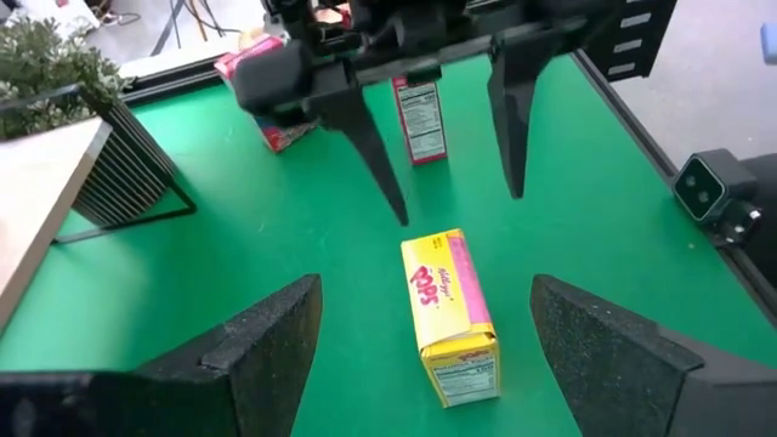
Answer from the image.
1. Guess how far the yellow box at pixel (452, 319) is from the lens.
about 202 mm
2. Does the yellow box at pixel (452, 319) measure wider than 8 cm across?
no
